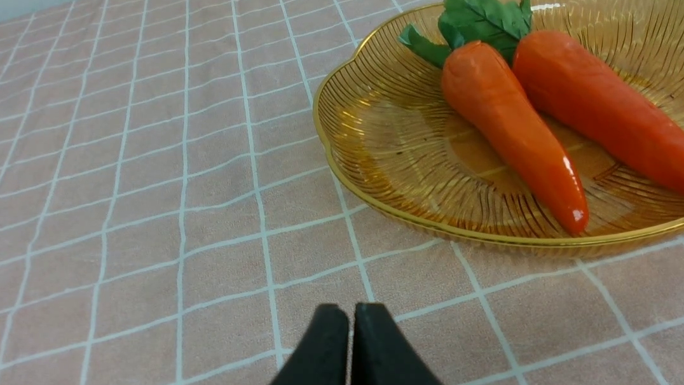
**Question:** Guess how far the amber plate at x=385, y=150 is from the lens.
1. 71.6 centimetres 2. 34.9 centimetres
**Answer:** 2. 34.9 centimetres

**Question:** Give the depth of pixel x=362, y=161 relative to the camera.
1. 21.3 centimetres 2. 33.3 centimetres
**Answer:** 2. 33.3 centimetres

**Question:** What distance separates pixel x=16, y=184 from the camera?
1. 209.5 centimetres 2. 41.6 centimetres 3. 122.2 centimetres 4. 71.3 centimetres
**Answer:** 2. 41.6 centimetres

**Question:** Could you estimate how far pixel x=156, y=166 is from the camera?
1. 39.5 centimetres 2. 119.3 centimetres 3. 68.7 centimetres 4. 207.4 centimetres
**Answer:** 1. 39.5 centimetres

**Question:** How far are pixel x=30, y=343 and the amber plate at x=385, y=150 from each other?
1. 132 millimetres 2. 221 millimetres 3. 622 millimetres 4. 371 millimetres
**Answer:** 2. 221 millimetres

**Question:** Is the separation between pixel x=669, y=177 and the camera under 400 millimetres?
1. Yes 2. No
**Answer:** 1. Yes

